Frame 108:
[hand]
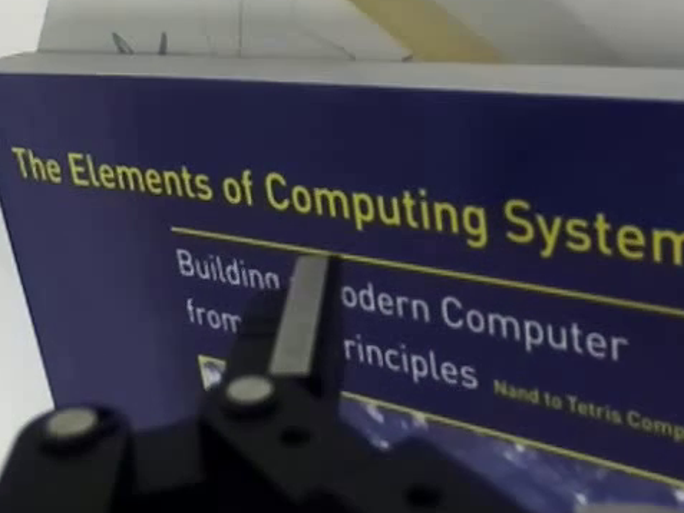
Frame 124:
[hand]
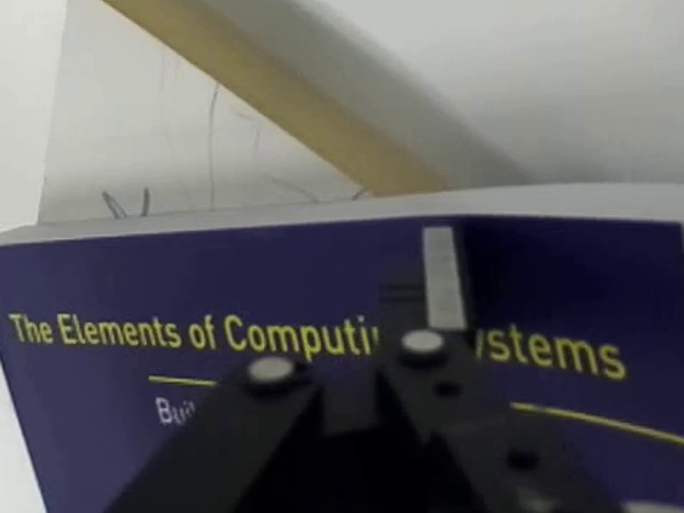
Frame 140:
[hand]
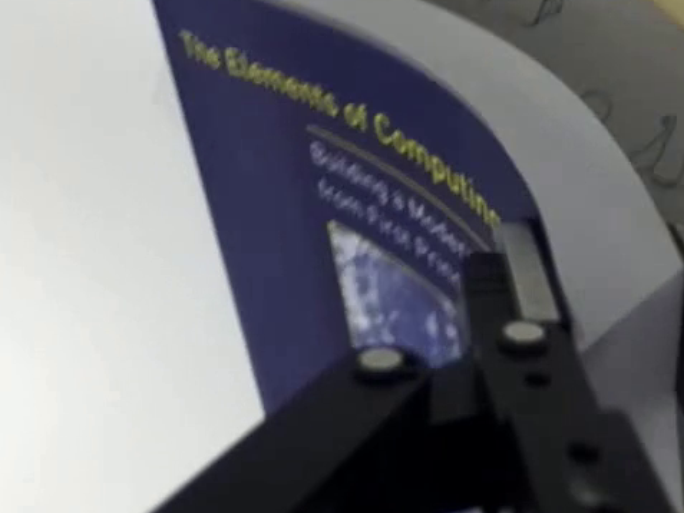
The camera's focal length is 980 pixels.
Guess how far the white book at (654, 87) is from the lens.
Around 8.8 in.
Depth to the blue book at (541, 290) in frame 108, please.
Around 6.3 in.
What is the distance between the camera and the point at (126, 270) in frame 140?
Around 17.7 in.
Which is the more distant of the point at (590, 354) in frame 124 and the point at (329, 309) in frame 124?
The point at (329, 309) in frame 124.
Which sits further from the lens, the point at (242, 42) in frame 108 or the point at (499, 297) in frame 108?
The point at (242, 42) in frame 108.
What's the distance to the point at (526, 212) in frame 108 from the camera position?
Around 6.1 in.
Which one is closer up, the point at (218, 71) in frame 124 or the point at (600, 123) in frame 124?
The point at (600, 123) in frame 124.
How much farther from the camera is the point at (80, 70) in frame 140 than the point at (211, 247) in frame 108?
8.2 in.
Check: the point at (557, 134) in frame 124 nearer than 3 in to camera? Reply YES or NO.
NO.
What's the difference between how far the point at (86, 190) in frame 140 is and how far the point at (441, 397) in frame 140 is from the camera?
Around 12.6 in.
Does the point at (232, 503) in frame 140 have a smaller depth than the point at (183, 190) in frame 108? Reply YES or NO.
YES.
